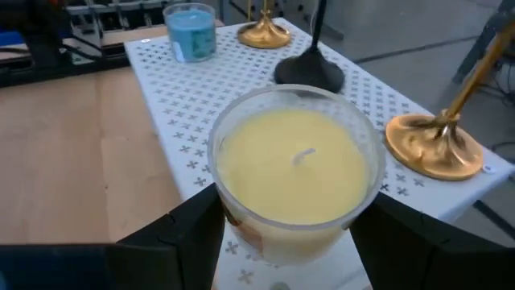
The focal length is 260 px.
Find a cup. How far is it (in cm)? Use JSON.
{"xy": [188, 16], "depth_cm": 25.8}
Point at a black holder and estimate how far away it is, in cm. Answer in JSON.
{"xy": [306, 68], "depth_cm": 23.8}
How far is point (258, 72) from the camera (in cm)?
26.2
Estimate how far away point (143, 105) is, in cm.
43.8
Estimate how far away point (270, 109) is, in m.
0.094
